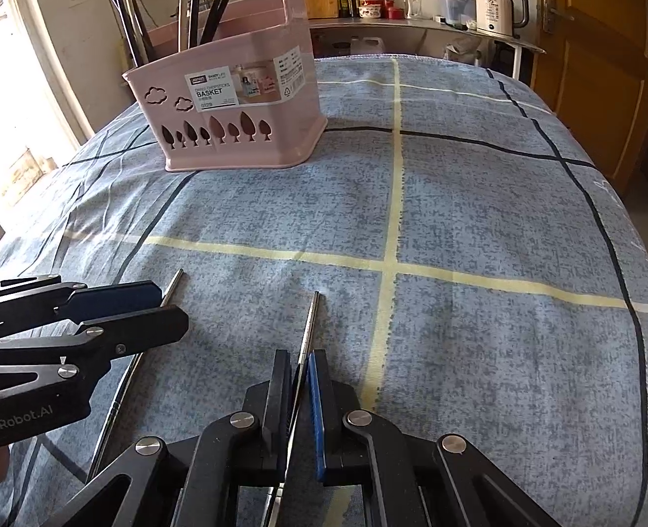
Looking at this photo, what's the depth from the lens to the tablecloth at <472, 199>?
Around 17.5 centimetres
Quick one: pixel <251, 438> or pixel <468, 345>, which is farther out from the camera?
Pixel <468, 345>
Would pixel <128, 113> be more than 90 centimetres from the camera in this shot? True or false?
False
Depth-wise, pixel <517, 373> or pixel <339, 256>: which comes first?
Pixel <517, 373>
